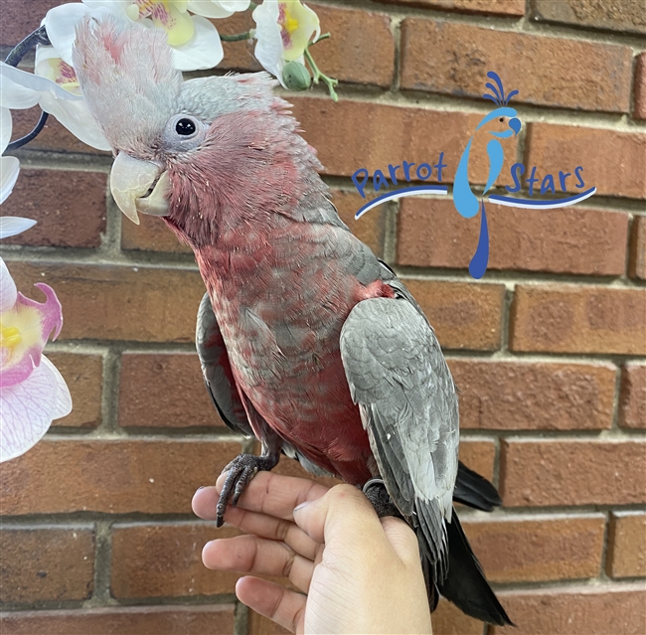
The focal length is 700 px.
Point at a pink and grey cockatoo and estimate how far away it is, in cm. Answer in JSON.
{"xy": [287, 296], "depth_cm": 38.4}
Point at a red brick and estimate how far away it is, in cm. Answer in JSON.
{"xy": [513, 238], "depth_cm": 53.3}
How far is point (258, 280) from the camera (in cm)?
38.3
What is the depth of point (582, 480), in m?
0.555
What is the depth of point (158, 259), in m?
0.500
